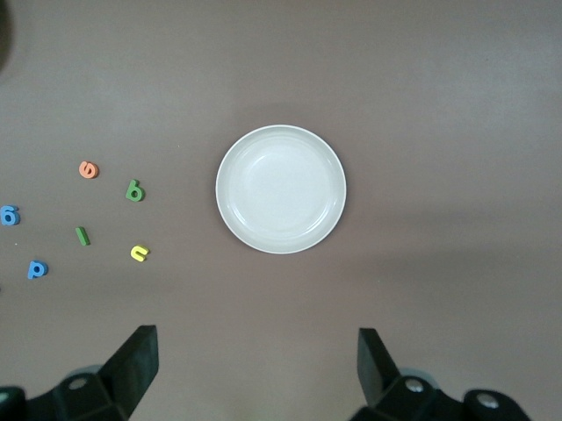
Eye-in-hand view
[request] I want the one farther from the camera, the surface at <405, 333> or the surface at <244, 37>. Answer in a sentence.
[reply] The surface at <405, 333> lies farther out.
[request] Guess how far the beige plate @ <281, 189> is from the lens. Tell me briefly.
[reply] Depth: 537 millimeters.
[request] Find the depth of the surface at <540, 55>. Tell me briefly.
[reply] Maybe 495 millimeters.
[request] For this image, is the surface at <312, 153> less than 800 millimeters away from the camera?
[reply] yes
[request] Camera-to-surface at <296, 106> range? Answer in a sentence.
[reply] It's 517 millimeters away.
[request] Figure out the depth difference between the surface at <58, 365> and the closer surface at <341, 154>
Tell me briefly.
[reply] About 84 millimeters further away.
